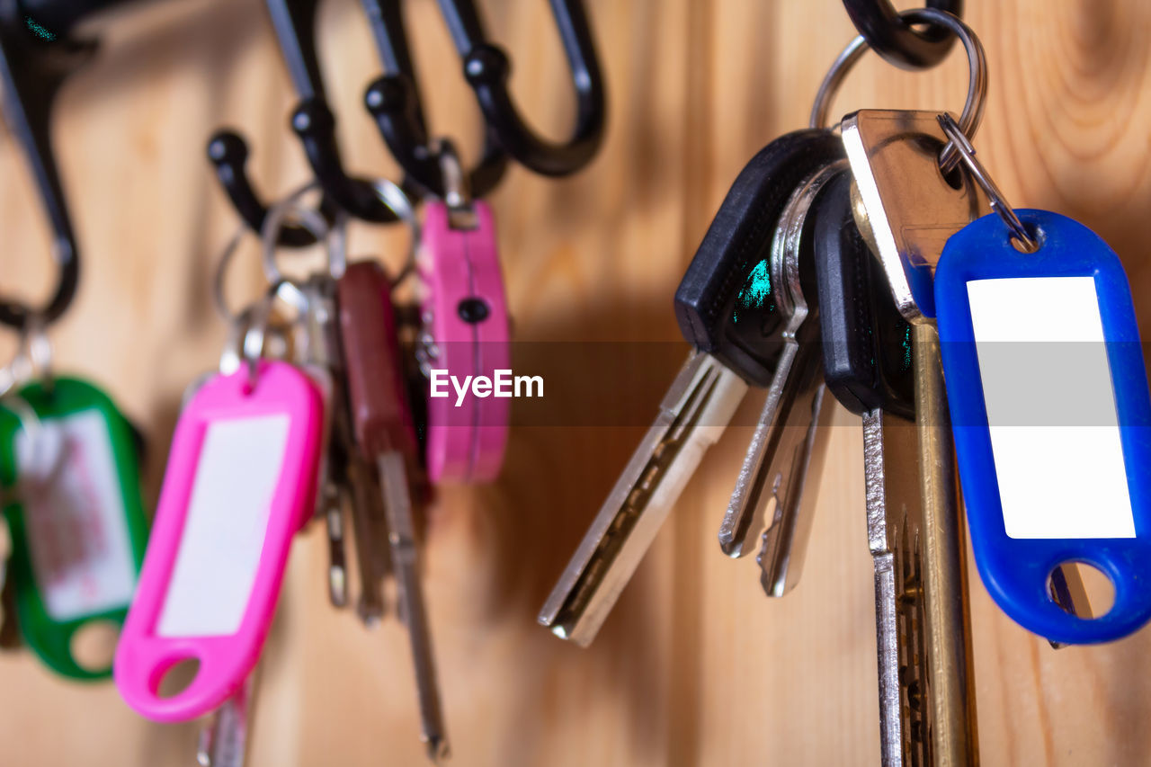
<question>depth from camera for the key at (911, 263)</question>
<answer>15.4 cm.</answer>
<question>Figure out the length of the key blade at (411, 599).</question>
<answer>4.3 cm.</answer>
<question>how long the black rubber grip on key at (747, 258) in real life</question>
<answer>2.9 cm.</answer>
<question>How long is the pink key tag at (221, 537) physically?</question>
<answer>5.4 cm.</answer>
